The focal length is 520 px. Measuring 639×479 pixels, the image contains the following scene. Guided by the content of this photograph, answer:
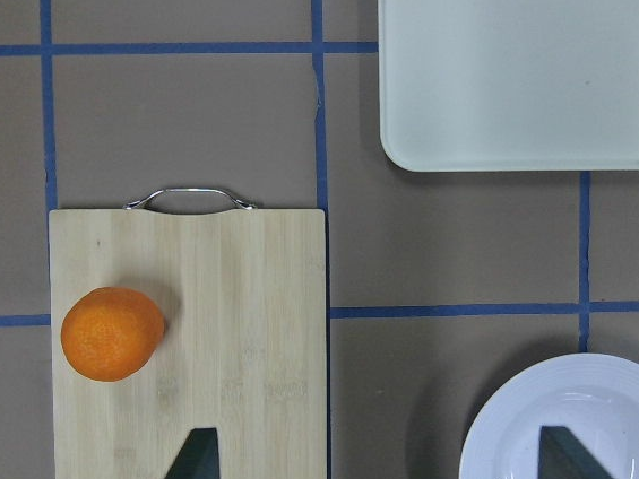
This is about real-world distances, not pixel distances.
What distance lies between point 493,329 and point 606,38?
0.285 metres

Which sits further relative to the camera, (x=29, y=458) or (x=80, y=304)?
(x=29, y=458)

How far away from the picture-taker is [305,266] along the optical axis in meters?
0.470

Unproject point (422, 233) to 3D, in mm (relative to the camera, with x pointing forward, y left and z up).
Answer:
(480, -95, 6)

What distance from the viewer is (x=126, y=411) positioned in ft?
1.549

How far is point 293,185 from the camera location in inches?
18.86

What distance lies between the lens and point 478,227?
48.0 cm

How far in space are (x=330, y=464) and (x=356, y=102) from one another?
0.335m

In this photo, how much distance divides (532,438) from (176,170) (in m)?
0.410

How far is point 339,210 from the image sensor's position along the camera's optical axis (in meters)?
0.479

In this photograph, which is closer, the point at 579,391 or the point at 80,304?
the point at 80,304

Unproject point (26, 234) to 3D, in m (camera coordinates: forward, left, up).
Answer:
(0.480, 0.264, 0.004)

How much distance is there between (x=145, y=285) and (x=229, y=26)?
244 mm

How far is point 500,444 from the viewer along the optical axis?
46.2cm

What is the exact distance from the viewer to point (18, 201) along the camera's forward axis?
18.89 inches

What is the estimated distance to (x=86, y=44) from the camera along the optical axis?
1.569 ft

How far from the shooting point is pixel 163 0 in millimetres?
478

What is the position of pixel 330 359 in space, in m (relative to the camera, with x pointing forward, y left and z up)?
(0.481, -0.010, -0.111)

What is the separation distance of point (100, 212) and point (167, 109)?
0.363ft

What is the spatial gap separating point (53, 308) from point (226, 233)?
6.59 inches
